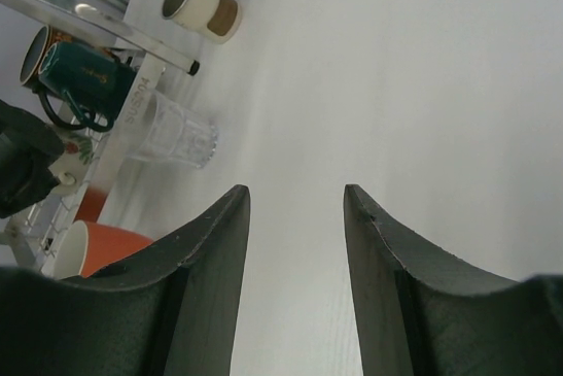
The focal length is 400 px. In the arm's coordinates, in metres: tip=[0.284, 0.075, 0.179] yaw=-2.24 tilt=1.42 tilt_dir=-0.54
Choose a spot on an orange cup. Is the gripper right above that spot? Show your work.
Orange cup: pixel (92, 245)
Where the gripper would land: (463, 263)
Error right in the picture ≈ -0.339 m
Error up in the picture ≈ 0.048 m
Picture right, in the arm's axes = (cos(yaw), sin(yaw)) = (cos(-2.24), sin(-2.24)) = (-0.620, -0.784)
Picture up, in the arm's axes = (-sin(yaw), cos(yaw)) = (0.784, -0.620)
Move = error right · picture right + error up · picture up = -0.339 · (-0.620, -0.784) + 0.048 · (0.784, -0.620) = (0.248, 0.236) m
New position = tip + move = (0.284, 0.075) + (0.248, 0.236) = (0.532, 0.311) m
Distance to move = √(0.248² + 0.236²) = 0.342 m
Lined up (within 0.02 m)? 0.342 ≥ 0.02, so no
